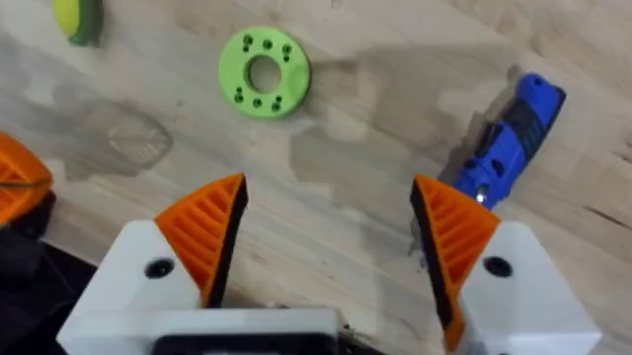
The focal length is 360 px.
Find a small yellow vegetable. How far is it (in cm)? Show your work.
Position in the image: (78, 18)
Endpoints: (57, 23), (102, 23)
Span in the image = 102 - 57 = 45 px
Actual span ≈ 4.2 cm
Distance from the camera = focal length · actual span / span in the image = 360 · 4.2 / 45 = 33.6 cm
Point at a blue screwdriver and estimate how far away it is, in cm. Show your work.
Position in the image: (509, 148)
Endpoints: (487, 125), (534, 155)
Span in the image = √((534 - 487)² + (155 - 125)²) = 56 px
Actual span ≈ 5.0 cm
Distance from the camera = focal length · actual span / span in the image = 360 · 5.0 / 56 = 32.1 cm
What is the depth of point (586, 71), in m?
0.344
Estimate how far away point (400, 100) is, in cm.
36.5
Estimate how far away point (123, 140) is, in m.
0.399
